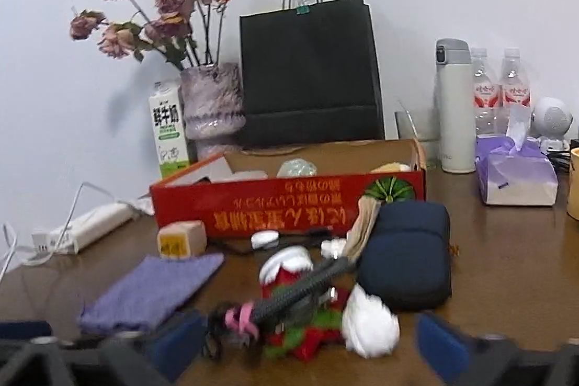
The straight-line distance between the red-and-green tinsel near (305, 338) and the navy case near (407, 262) is 10.0 cm.
The real width of the white wad near (370, 325) is roughly 3.9 cm.
As the crow flies, the white wad near (370, 325) to the red box near (289, 207) is 21.4 cm.
Out of the red-and-green tinsel near (305, 338) and the red box near (289, 207), the one further from the camera is the red box.
